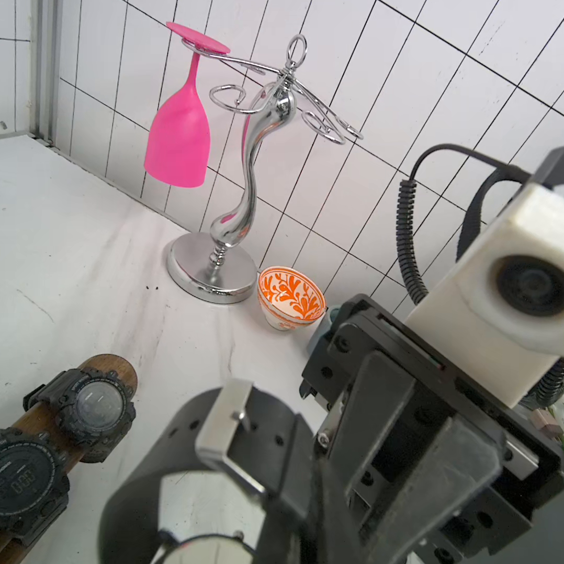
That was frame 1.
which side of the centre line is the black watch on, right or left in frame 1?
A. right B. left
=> B.
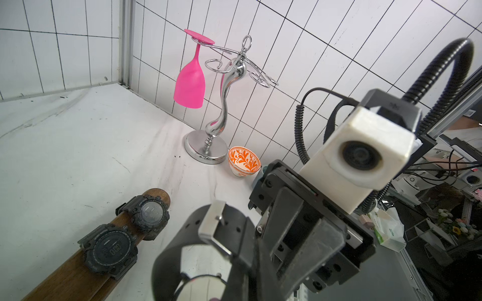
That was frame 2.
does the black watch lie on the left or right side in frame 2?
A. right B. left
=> B.
